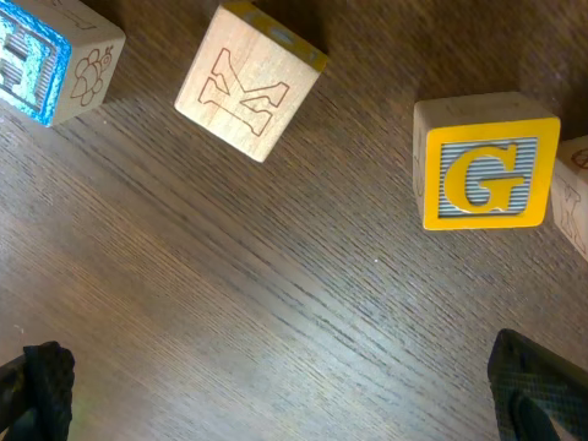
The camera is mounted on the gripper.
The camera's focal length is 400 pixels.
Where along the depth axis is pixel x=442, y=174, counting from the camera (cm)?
Relative to the camera, pixel x=442, y=174 sits at a depth of 11.0 cm.
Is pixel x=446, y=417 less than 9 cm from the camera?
no
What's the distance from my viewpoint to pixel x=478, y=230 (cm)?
The estimated depth of pixel x=478, y=230 from the camera is 14.8 cm.
